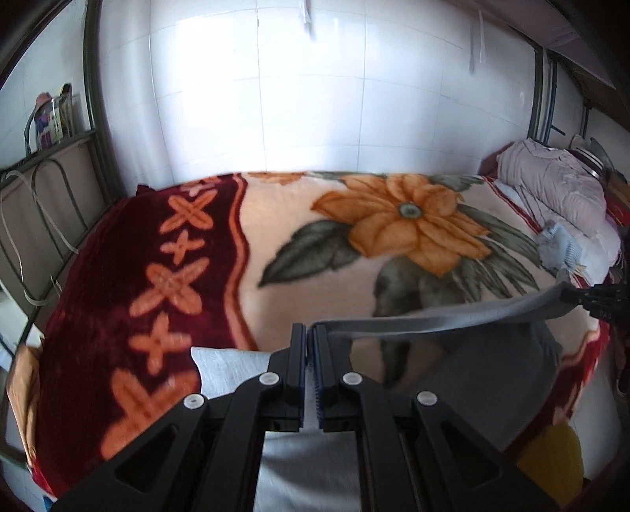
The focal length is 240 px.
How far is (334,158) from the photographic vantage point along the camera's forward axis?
780 millimetres

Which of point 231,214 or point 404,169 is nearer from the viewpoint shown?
point 231,214

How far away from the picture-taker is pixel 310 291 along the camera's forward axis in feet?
1.262

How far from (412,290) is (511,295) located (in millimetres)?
230

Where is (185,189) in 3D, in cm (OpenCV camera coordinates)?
(-35.3, -23.6, 62.3)

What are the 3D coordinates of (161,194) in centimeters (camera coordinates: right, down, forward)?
(-41.5, -21.6, 58.4)

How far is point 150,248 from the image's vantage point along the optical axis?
1.488 feet

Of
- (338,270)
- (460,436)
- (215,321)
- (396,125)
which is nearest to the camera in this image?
(460,436)

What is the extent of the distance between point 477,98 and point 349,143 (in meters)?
0.657

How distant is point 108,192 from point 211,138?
1.378 feet

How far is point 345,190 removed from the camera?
633mm

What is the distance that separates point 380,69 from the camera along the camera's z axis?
564mm

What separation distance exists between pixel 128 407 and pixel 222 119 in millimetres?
759

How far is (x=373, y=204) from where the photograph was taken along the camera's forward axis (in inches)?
23.75

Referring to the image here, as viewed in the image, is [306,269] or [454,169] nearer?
[306,269]

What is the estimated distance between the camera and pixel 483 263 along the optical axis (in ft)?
1.382

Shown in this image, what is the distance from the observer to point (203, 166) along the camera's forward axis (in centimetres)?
70.5

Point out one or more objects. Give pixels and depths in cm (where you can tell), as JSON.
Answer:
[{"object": "flowered blanket", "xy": [354, 244], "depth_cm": 49.6}, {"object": "grey pants", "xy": [453, 321]}]
